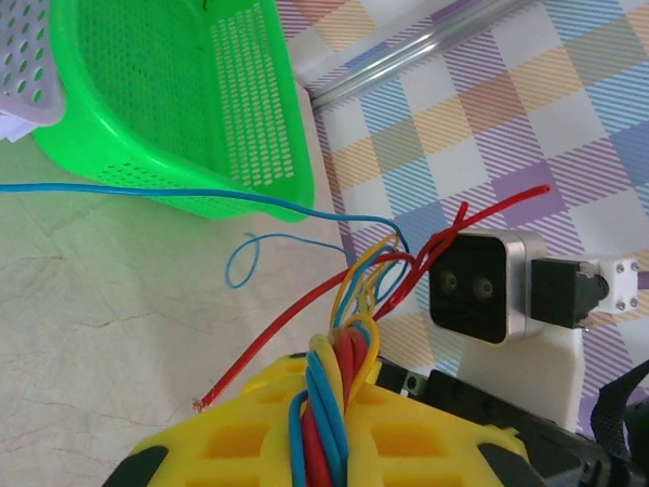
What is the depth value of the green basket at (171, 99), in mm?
426mm.

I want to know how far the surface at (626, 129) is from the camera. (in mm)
628mm.

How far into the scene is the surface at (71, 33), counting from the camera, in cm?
21.9cm.

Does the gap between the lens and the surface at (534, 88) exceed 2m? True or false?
False.

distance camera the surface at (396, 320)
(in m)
0.742m.

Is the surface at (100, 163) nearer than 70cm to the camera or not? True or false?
True.

